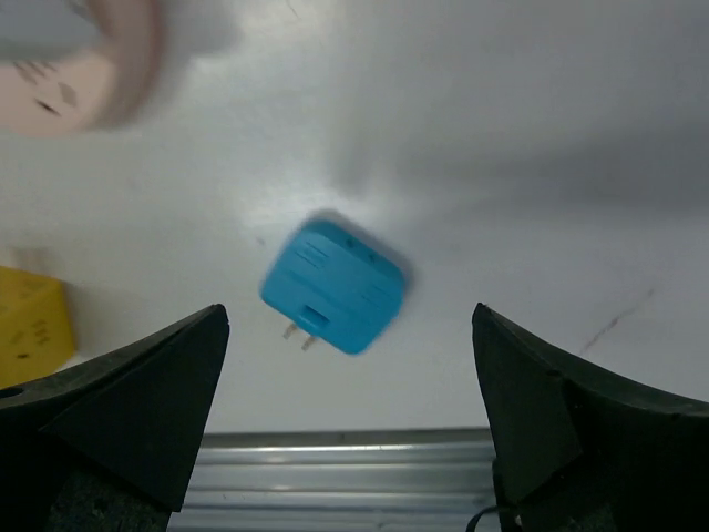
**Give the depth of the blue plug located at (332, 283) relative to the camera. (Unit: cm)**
Approximately 21.1 cm

